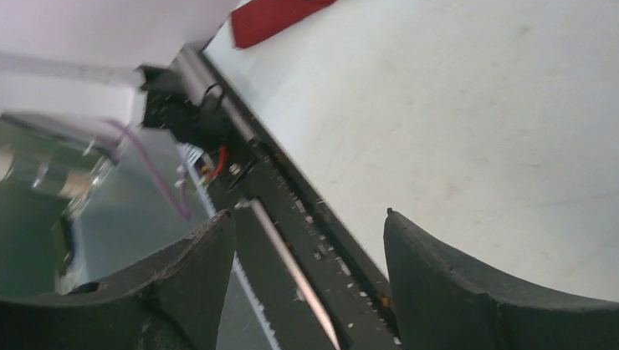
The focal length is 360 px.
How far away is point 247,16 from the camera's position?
1.976 ft

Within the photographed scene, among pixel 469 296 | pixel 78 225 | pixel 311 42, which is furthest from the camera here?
pixel 78 225

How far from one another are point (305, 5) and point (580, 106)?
0.390 meters

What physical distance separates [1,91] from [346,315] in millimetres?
438

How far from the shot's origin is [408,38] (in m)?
0.426

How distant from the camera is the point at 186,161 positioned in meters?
0.634

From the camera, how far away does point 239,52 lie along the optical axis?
0.638 m

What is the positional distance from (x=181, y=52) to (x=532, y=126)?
69.6 cm

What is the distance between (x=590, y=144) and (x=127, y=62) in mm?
788

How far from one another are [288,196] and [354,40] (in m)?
0.225

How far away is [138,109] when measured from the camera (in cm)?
46.0

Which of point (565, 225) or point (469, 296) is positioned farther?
point (565, 225)

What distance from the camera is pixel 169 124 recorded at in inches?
19.35

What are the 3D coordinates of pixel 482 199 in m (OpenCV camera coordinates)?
(0.156, 0.022, 0.324)

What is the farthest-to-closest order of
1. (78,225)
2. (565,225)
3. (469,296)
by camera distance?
(78,225) > (565,225) > (469,296)

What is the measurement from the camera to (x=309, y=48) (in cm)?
52.8

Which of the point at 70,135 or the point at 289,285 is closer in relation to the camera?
the point at 289,285

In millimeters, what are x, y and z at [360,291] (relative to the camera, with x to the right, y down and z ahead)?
(53, 119, 368)

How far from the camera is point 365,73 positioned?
1.476ft

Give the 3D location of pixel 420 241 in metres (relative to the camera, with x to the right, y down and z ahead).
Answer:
(0.033, 0.020, 0.108)

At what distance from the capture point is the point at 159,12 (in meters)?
0.717

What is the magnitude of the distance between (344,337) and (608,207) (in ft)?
0.838
